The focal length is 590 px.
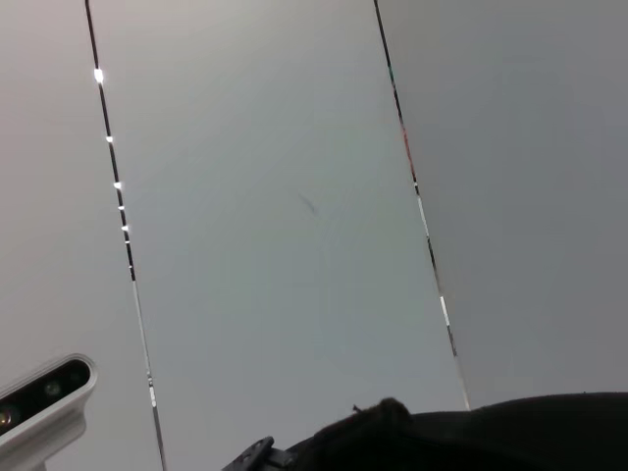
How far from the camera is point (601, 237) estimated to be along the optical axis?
556 millimetres

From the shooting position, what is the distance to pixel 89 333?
68.3 cm

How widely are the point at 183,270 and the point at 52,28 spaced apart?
33.3 cm

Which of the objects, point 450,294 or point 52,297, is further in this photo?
point 450,294

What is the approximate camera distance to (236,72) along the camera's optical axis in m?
0.794

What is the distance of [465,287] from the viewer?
76.9cm

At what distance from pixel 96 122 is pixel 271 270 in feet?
0.915

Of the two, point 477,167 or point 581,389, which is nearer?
point 581,389

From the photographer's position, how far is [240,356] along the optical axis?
73.3 centimetres

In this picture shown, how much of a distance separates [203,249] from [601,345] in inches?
17.89

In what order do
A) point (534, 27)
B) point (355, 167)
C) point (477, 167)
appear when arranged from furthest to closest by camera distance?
1. point (355, 167)
2. point (477, 167)
3. point (534, 27)

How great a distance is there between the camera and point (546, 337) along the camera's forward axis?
2.109 ft

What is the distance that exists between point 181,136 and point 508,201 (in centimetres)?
40.7

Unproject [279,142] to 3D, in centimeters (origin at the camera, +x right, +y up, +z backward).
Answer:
(-5.6, 12.6, -79.5)

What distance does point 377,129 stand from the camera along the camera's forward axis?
843mm

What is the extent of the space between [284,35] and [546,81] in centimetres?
37.8

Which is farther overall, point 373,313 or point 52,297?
point 373,313

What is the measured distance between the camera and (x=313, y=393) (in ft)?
2.476

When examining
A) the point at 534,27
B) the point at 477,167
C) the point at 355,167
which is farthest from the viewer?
the point at 355,167

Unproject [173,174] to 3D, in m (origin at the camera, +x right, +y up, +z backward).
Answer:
(-0.184, 0.078, -0.744)

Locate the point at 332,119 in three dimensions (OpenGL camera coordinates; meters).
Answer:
(0.016, 0.164, -0.825)

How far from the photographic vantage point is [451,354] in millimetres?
816

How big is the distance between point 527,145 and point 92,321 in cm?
52.0
